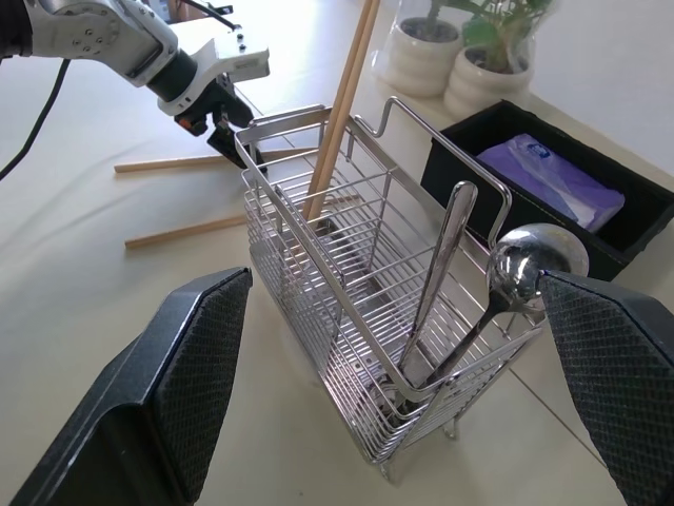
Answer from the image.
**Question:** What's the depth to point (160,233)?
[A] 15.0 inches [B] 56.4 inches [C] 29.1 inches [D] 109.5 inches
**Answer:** A

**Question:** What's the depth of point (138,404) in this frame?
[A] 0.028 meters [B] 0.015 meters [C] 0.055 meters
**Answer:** C

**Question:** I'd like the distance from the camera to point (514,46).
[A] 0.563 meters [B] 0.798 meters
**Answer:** A

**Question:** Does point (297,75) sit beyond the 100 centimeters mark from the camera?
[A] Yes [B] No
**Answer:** B

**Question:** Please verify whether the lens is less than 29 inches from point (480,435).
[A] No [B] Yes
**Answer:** B

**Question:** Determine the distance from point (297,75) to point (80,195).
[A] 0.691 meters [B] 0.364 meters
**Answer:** B

